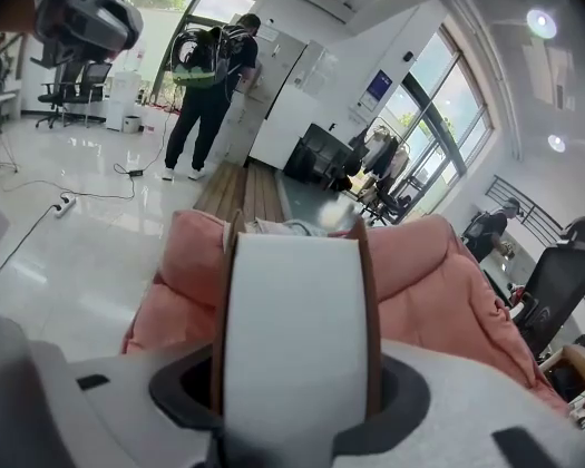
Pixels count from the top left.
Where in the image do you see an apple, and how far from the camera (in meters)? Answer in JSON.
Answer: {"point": null, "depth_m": null}
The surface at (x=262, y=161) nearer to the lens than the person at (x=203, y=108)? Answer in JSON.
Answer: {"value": false}
